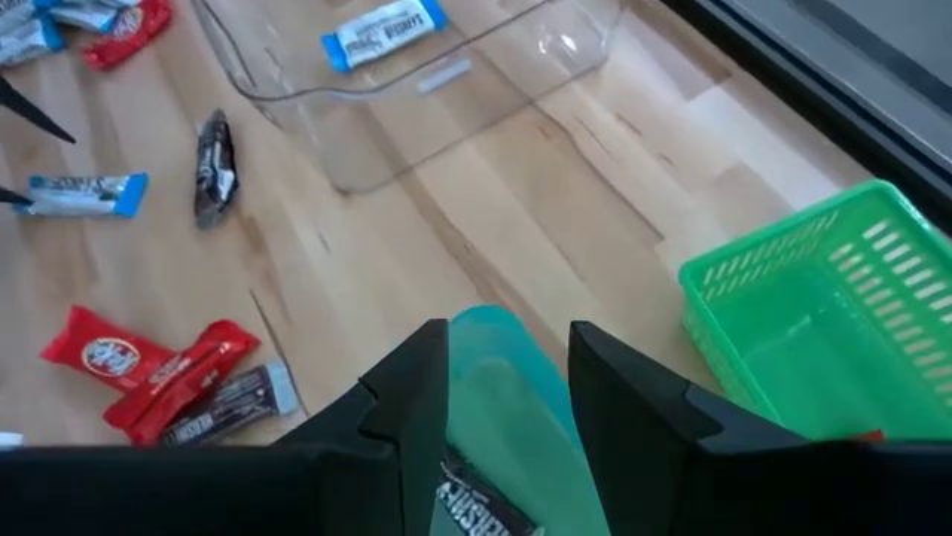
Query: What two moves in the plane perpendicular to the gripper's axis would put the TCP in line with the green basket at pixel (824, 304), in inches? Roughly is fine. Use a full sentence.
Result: It's 7 inches right and 2 inches down in the gripper's frame.
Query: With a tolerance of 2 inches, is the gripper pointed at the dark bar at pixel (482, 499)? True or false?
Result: False
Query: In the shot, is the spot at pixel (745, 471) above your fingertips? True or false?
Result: False.
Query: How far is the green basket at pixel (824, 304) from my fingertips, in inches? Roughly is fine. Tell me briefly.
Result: The gap is 9 inches.
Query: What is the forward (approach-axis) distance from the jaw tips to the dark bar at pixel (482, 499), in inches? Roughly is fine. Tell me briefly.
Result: Around 3 inches forward.
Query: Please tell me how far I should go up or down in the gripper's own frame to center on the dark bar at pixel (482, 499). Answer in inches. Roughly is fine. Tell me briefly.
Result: The gripper should go 5 inches down.
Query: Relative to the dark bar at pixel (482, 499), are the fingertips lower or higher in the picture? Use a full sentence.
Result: The fingertips are higher in the picture.
